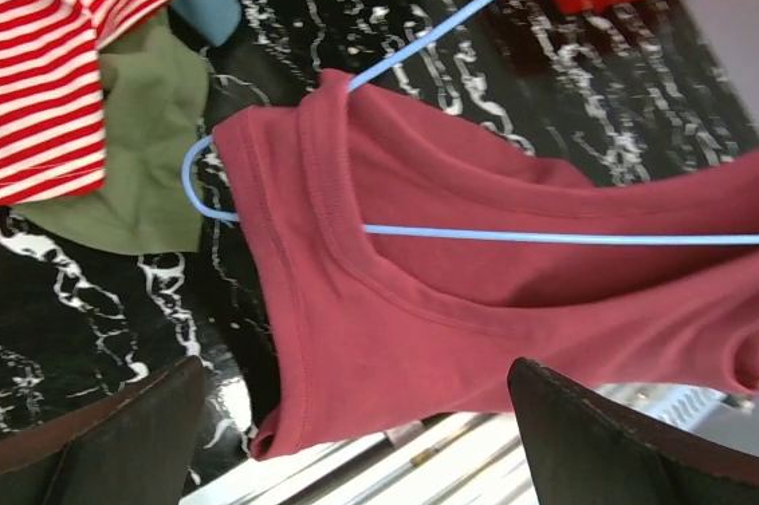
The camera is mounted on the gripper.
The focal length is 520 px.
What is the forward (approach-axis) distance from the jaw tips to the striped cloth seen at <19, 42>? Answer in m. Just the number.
0.193
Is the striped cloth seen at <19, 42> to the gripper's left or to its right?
left
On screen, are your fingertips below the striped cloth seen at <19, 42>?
yes
